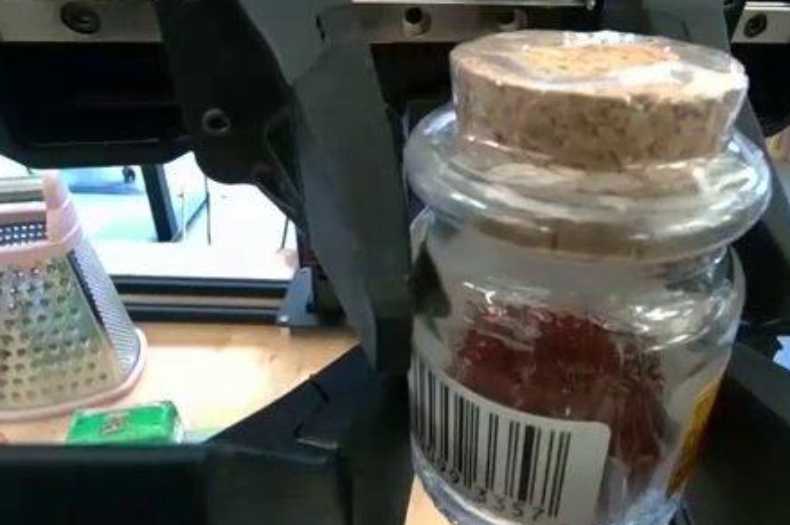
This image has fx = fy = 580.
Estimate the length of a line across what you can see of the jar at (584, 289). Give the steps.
True span ≈ 3.7 cm
Edges: (416, 289), (742, 289)
Span in pixels = 742 − 416 = 326 px
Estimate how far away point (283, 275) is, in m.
0.805
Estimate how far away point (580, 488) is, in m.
0.065
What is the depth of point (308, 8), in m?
0.085
